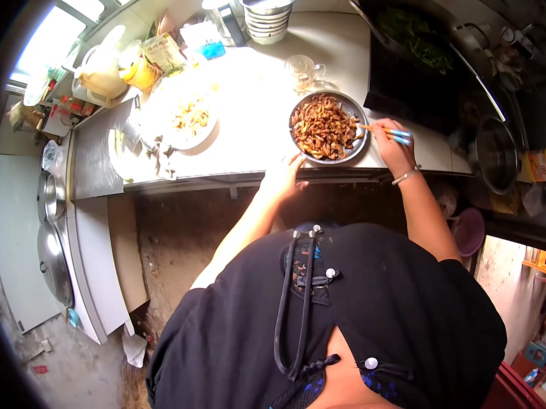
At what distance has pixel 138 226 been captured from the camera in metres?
1.51

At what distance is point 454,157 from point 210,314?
2.424 ft

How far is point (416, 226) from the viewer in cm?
30.7

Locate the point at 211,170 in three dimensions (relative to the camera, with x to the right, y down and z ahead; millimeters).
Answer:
(-180, -99, 588)

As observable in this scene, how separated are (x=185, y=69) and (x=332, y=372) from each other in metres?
0.84

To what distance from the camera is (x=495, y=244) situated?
41.49 inches

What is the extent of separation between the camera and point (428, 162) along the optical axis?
481 mm

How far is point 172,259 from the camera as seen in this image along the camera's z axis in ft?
4.91

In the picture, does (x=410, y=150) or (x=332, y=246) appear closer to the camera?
(x=332, y=246)

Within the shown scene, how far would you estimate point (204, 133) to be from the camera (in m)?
0.57

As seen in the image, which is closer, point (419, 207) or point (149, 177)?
point (419, 207)

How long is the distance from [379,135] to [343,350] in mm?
354

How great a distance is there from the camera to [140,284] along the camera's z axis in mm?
1379

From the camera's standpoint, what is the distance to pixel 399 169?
0.33 m

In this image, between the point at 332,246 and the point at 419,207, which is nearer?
the point at 332,246

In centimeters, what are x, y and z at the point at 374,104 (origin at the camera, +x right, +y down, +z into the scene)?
(25.8, -26.8, 46.0)

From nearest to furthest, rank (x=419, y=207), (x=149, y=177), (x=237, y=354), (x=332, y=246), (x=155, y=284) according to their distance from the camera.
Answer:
(x=237, y=354), (x=332, y=246), (x=419, y=207), (x=149, y=177), (x=155, y=284)

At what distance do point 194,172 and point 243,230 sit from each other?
1.047 ft

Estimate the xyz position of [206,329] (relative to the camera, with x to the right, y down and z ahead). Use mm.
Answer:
(-72, 124, 179)

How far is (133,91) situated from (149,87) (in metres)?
0.16

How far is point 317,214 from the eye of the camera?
4.395 feet

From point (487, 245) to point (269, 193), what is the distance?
1979 mm

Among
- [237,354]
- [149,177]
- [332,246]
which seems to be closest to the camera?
[237,354]
